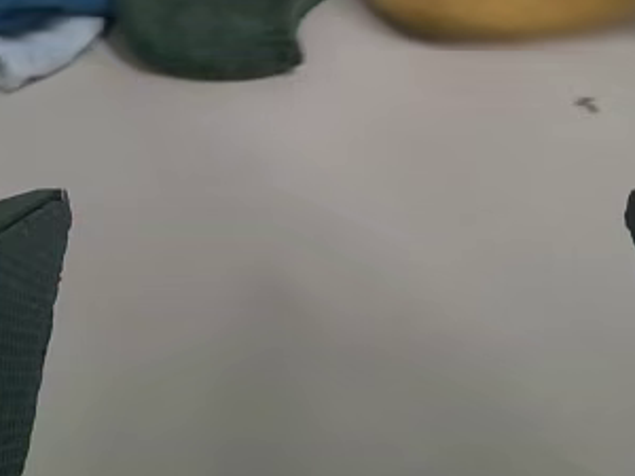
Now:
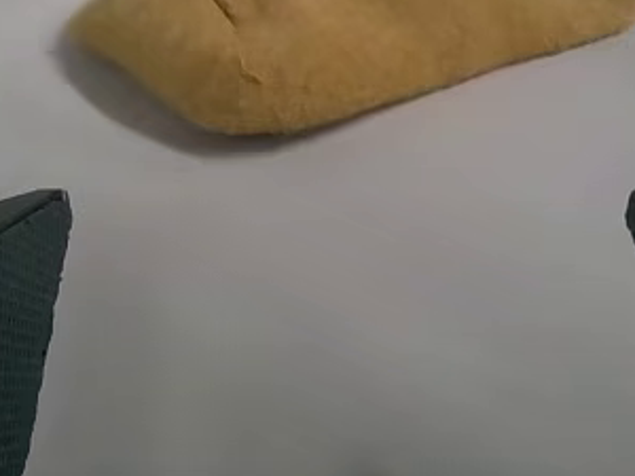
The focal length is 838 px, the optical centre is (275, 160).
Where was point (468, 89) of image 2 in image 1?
out of view
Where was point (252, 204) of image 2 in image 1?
[456, 298]
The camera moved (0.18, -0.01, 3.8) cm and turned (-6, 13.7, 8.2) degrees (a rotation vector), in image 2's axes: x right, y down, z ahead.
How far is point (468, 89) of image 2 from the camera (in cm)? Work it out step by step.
Match in image 1: out of view, so can't triangulate
Estimated depth ~ 20.1 cm
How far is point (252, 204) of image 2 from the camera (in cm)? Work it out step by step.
Match in image 1: (456, 298)
Lens distortion: small
With the camera's turn undone = (456, 298) rotated by (6, -13.7, -8.2) degrees = (264, 195)
Parallax in x = 264 - 252 = 12 px
Pixels from centre = 264 - 275 = -11 px
Depth = (focal length * move right - pixels from centre * move ahead) / parallax = (838 * 0.18 - (-11) * 3.8) / 12 = (150.84 - (-41.8)) / 12 = 192.64 / 12 = 16.1 cm
